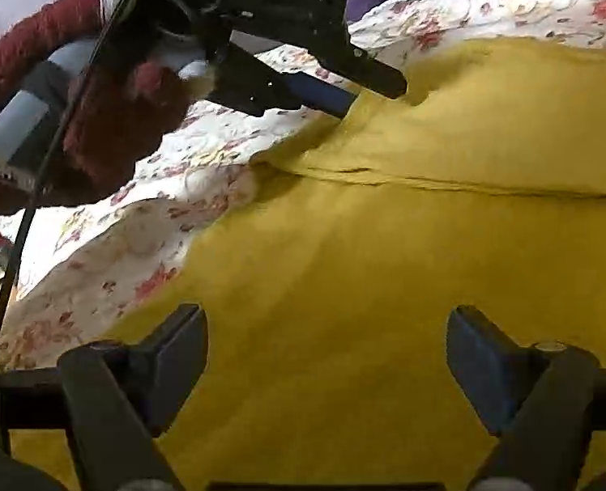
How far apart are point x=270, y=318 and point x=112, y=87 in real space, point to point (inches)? Taking depth into account, point x=270, y=318 and point x=112, y=87 are 4.8 inches apart.
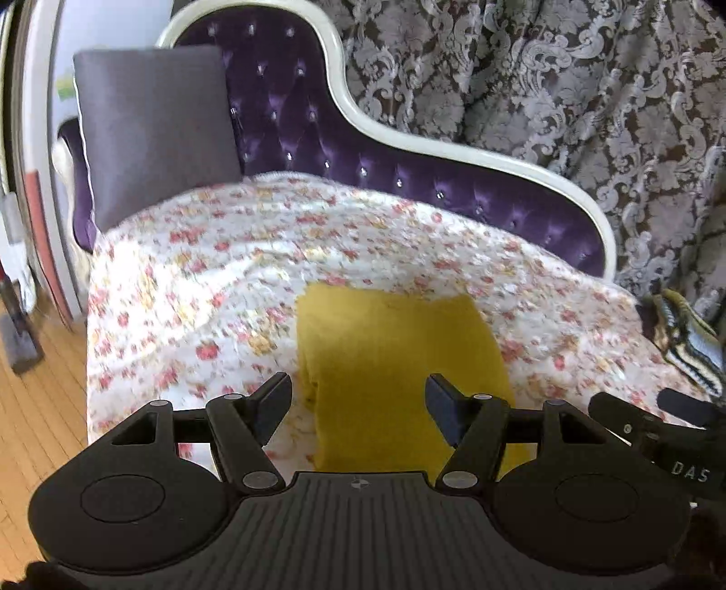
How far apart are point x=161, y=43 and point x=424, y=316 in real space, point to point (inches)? Taking depth into account, point x=161, y=43 and point x=424, y=316 are 33.4 inches apart.
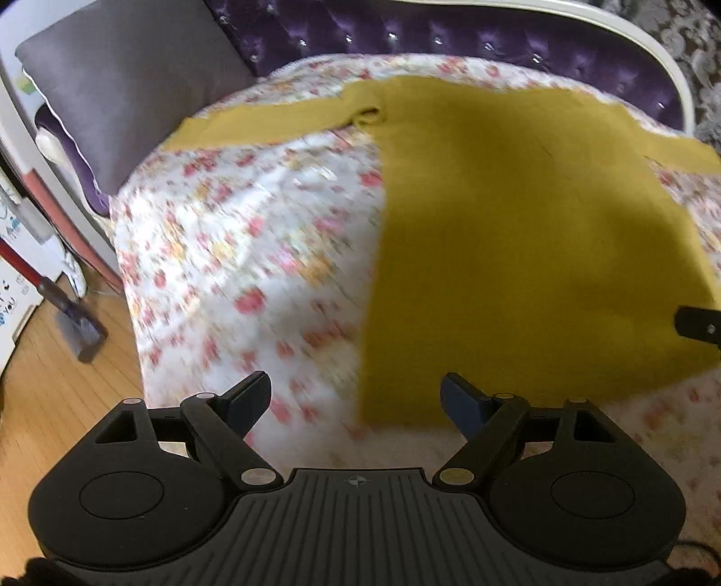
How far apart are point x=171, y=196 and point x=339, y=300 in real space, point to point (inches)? Taking depth into account, point x=171, y=196 and point x=339, y=300 are 11.1 inches apart.
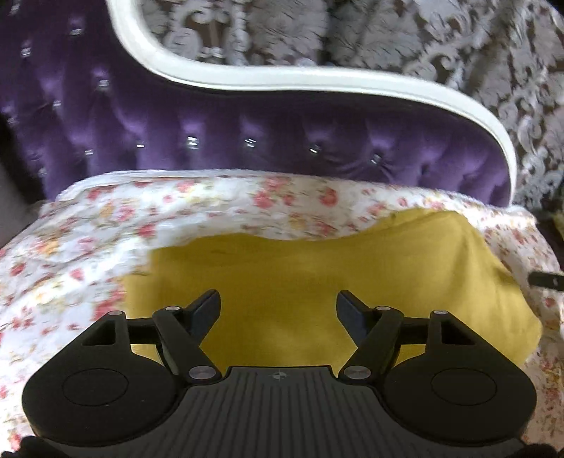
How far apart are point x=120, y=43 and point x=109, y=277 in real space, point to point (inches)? Taking depth into account, point x=120, y=43 and point x=109, y=277 are 14.7 inches apart.
